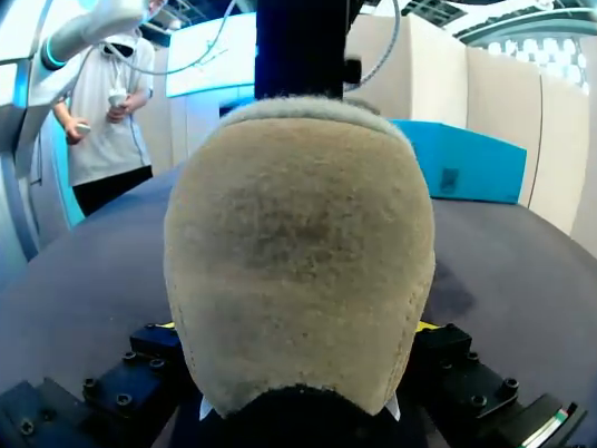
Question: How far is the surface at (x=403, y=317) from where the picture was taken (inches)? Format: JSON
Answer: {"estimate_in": 2.0}

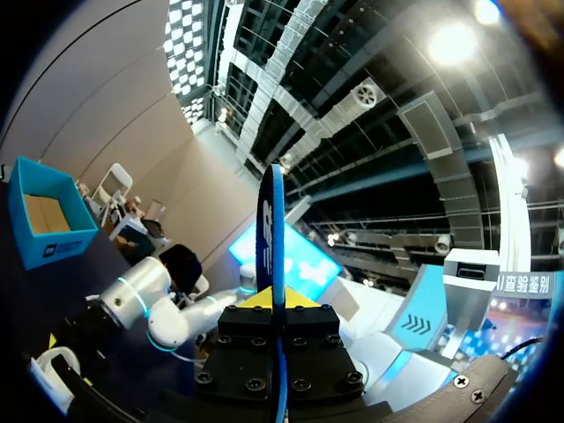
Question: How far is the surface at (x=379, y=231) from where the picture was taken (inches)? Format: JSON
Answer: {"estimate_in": 297.7}

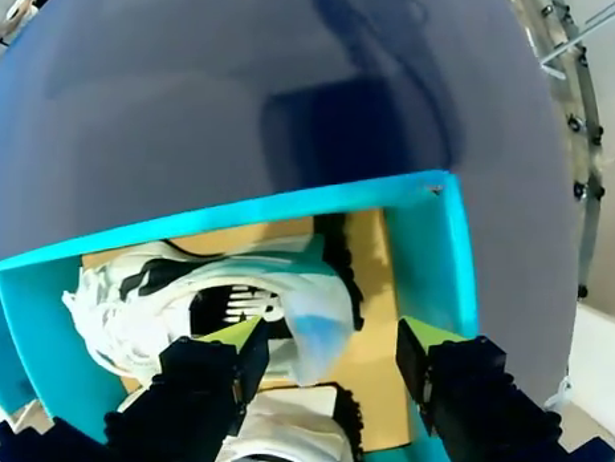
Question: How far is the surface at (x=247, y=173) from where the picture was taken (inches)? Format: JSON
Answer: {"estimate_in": 9.6}

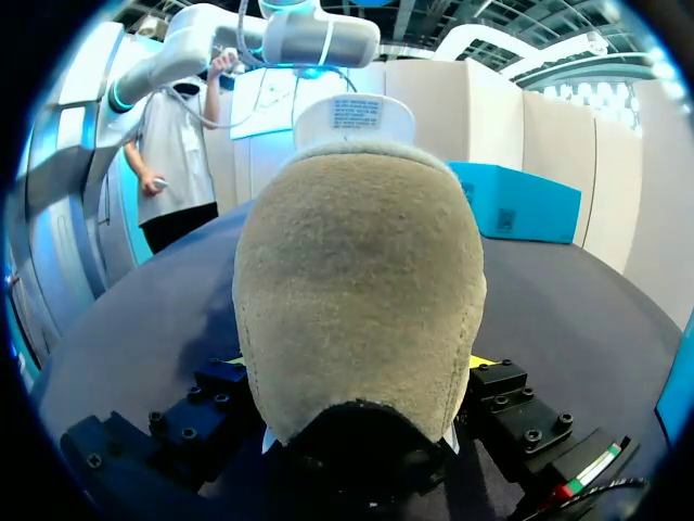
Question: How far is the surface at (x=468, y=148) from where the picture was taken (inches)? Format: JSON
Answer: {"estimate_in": 56.6}

